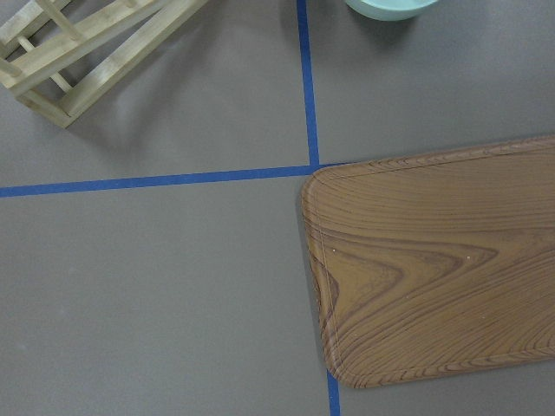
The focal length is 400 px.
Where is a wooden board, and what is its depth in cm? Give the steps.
Location: (432, 246)
Endpoints: (426, 155), (457, 373)
Apparent size = sqrt((457 - 426)^2 + (373 - 155)^2) = 220 px
Physical size: about 21.3 cm
Depth = focal length * physical size / apparent size = 400 * 21.3 / 220 = 38.7 cm
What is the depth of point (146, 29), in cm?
40.8
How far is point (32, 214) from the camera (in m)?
0.409
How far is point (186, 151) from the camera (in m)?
0.415
